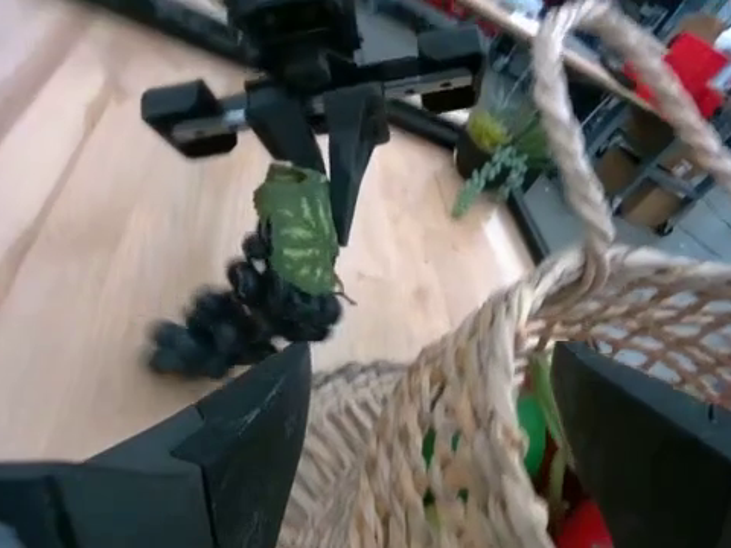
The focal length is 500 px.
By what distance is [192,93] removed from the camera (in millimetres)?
255

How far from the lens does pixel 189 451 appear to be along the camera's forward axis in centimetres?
6.1

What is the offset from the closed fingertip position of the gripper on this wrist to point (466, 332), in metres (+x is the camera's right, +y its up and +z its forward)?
(0.023, -0.002, 0.068)

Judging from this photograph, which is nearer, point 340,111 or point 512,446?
point 512,446

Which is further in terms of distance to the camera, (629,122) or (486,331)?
(629,122)

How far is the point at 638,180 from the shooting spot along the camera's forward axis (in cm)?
304.8

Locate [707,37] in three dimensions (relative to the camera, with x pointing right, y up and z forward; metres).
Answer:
(1.917, 1.327, 2.668)

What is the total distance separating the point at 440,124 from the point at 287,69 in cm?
48.8

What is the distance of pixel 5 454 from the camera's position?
235mm

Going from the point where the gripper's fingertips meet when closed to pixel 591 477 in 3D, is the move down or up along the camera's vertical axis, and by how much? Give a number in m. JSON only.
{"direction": "down", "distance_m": 0.018}

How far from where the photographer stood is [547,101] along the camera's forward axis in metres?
0.184

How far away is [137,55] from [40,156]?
20.1cm

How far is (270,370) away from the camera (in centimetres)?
8.9

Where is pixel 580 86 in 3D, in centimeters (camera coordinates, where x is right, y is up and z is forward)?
(128.3, 111.7, 286.9)

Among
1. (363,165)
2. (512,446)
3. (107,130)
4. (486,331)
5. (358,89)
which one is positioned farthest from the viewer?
(107,130)

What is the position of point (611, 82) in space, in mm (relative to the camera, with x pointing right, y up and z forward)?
(1246, 966, 2433)

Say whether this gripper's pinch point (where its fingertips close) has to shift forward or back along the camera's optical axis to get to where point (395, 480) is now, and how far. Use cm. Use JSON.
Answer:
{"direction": "forward", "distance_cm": 6.7}

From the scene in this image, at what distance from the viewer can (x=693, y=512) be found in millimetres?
63

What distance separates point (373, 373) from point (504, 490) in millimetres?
247

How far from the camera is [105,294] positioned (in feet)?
1.031

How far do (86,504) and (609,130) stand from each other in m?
3.284

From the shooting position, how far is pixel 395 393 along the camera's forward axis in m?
0.236

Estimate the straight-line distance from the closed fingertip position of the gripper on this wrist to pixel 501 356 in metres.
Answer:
0.044

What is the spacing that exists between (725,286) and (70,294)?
356 mm

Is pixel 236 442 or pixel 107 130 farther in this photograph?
pixel 107 130

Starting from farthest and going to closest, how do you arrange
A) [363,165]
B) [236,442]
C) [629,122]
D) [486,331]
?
[629,122]
[363,165]
[486,331]
[236,442]
